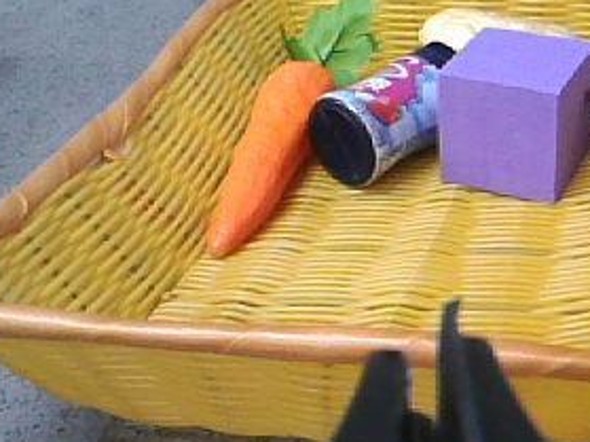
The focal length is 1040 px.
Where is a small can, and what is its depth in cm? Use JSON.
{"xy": [369, 123], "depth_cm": 49.1}
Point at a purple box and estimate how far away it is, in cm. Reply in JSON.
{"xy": [514, 91], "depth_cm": 46.9}
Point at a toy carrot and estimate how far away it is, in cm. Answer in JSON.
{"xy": [337, 43], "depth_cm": 57.3}
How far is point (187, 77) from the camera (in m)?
0.522
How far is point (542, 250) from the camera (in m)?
0.456
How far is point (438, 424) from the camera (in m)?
0.098
